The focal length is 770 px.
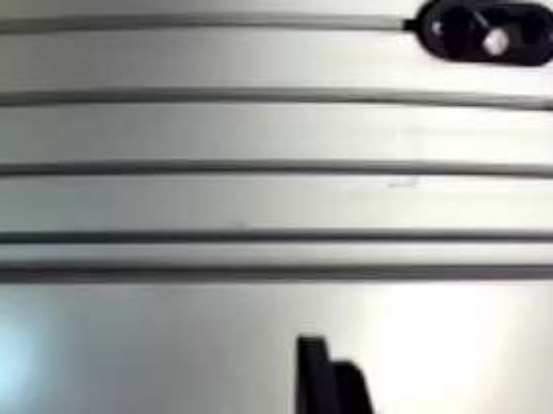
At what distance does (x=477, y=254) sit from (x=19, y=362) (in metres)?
0.351

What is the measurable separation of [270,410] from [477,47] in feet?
1.005

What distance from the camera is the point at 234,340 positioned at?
0.551 m

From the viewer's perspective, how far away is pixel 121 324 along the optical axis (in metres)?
0.540

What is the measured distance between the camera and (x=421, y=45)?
511 millimetres

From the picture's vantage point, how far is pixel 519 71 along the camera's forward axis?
0.522 metres

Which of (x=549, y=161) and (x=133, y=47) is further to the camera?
(x=549, y=161)

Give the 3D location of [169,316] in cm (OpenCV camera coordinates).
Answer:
(-7.6, 7.8, 54.1)

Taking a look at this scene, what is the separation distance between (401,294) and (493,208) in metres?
0.093

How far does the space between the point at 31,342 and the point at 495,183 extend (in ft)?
1.173

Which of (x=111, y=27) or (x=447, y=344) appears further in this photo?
(x=447, y=344)

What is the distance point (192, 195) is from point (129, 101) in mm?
78

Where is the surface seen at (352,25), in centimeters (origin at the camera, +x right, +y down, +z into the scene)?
(5.2, -12.3, 51.0)

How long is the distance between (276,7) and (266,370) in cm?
26.0

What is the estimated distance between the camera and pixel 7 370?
1.783 ft

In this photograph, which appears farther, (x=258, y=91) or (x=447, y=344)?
(x=447, y=344)

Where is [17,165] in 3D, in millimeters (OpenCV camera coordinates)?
(-180, -30, 517)

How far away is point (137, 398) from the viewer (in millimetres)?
559

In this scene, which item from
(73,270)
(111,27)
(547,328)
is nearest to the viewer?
(111,27)

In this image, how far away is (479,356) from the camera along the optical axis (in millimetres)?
576

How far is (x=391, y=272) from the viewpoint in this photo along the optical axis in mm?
554

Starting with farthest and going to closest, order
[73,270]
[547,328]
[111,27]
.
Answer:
[547,328], [73,270], [111,27]

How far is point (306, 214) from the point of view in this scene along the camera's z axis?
0.540 m
